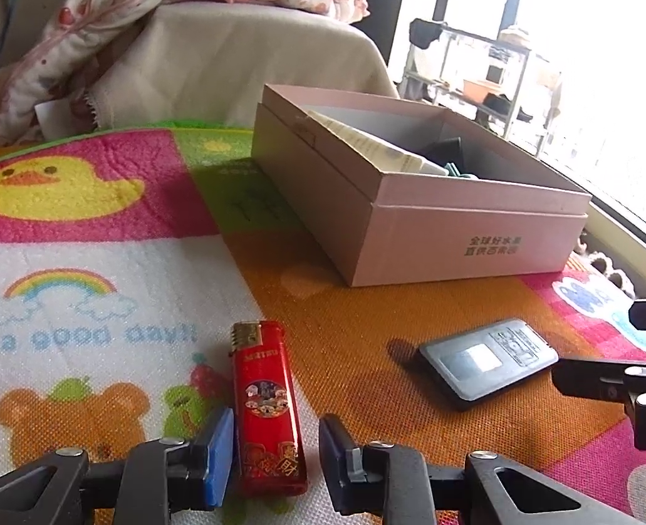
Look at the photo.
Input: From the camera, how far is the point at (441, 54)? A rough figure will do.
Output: 2570 mm
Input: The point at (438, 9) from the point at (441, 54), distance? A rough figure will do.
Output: 686 mm
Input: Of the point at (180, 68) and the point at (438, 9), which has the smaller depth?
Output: The point at (180, 68)
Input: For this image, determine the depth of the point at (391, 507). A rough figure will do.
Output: 74 mm
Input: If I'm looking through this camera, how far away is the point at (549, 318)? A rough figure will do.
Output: 280 mm
